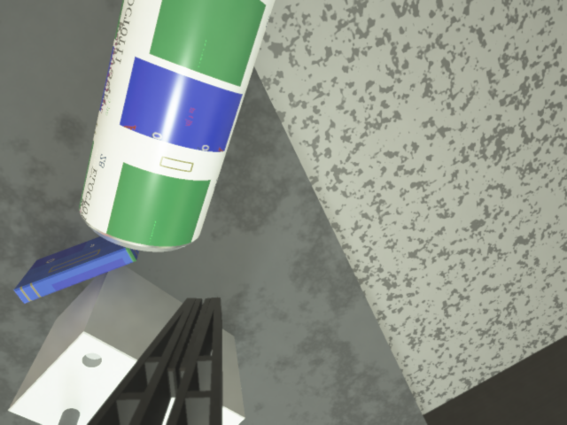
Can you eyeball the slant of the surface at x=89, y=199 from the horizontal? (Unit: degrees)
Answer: 53
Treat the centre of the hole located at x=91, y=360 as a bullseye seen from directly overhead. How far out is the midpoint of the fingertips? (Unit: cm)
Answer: 7.1
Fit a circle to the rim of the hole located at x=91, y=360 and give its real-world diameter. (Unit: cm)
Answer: 0.8
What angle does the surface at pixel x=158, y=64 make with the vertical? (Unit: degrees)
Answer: 74
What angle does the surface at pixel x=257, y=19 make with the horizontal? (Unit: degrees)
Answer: 52
